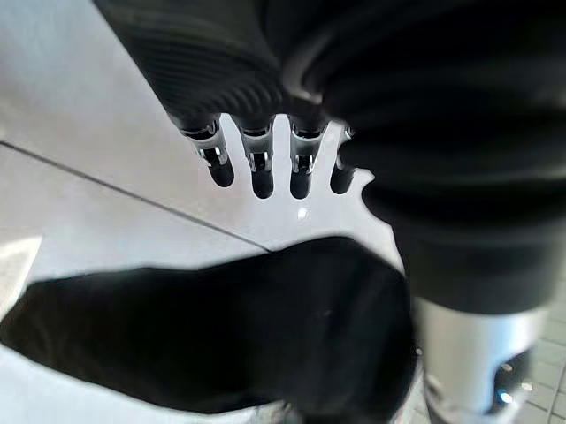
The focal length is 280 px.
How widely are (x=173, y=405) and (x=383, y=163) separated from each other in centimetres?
15.8

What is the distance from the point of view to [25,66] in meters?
0.469

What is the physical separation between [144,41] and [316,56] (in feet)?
0.138

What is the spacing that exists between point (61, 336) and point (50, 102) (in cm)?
54.7

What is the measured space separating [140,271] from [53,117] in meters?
0.536

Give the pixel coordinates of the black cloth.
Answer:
(221,327)

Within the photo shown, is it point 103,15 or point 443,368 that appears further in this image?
point 443,368

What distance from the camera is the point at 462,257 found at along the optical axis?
0.062 meters

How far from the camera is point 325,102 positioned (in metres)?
0.074

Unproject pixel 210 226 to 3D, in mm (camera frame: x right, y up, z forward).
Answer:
(-218, 4, 754)

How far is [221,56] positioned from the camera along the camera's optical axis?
0.235 feet

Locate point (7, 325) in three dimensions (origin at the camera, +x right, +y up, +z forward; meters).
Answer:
(-0.174, -0.060, 0.167)

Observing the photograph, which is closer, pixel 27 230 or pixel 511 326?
pixel 511 326

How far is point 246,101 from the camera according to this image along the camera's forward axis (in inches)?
3.54

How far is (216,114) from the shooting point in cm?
11.2

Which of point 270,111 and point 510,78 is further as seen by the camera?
point 270,111

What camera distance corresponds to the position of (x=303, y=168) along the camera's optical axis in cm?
17.2

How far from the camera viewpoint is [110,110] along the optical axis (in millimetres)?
562
